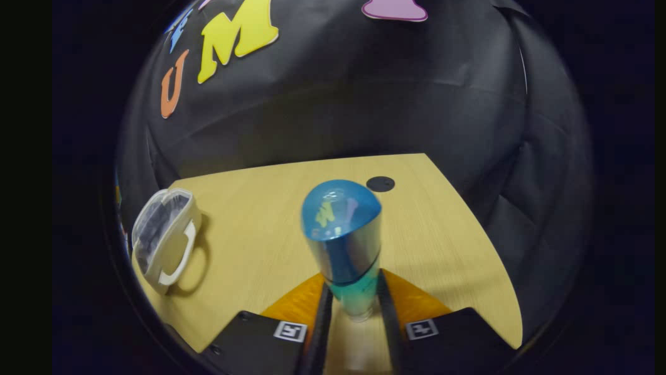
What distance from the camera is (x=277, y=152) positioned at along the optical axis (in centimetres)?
55.5

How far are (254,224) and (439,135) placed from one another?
508mm

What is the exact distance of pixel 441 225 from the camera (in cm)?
26.6

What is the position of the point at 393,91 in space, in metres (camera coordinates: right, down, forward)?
(0.139, -0.265, 0.409)

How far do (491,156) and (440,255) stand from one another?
49.4cm

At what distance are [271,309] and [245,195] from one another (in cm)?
39.9

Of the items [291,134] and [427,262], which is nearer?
[427,262]

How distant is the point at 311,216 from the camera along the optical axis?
3.09 inches

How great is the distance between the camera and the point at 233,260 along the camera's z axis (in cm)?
27.0

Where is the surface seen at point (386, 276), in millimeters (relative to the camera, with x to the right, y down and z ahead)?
(37, 73, 125)

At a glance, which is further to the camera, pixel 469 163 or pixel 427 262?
pixel 469 163

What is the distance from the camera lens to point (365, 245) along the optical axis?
0.250 ft

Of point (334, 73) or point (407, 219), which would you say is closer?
point (407, 219)

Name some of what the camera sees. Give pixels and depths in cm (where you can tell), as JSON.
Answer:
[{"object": "suitcase", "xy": [165, 239]}, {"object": "wooden table", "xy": [447, 249], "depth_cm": 22.6}, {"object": "teal bottle", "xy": [346, 242], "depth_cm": 7.1}]

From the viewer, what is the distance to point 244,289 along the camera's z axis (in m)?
0.22

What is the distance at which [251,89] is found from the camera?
1.445ft

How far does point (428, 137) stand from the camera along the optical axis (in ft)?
1.54

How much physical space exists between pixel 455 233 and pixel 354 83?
1.383 ft
